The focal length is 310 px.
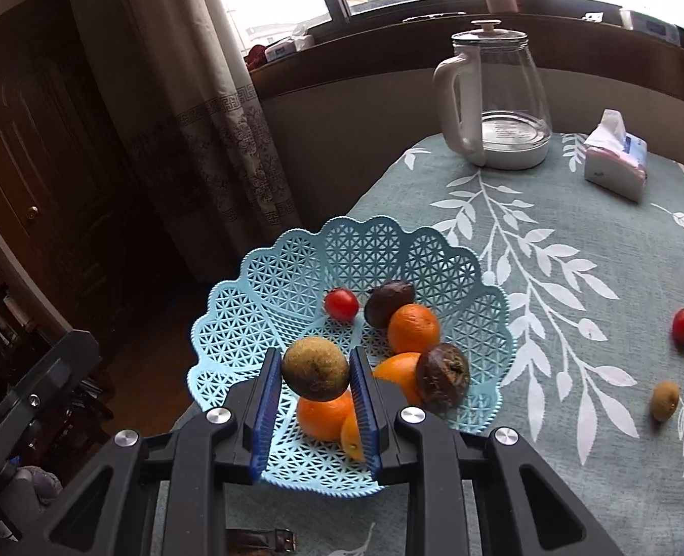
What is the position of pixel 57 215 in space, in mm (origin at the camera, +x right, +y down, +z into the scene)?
(-1319, -298, 987)

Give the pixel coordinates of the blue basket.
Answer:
[267, 297]

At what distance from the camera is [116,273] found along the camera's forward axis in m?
1.32

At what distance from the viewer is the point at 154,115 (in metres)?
0.96

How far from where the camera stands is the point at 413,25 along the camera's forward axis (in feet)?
1.61

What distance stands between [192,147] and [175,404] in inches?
40.21

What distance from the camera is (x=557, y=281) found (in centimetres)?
22.9

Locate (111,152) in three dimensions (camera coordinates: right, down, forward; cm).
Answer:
(-108.3, -60.8, 110.0)

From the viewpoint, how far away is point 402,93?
631mm

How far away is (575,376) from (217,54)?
3.262 feet

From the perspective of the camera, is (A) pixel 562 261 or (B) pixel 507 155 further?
(B) pixel 507 155

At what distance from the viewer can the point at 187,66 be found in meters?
0.72

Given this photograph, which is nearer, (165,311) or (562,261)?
(562,261)

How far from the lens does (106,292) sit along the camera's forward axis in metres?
1.29

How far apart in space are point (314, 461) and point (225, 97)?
0.90 m

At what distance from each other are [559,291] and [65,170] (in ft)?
5.60

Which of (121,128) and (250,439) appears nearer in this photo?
(250,439)

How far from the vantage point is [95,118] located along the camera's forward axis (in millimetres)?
972

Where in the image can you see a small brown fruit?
(664, 400)
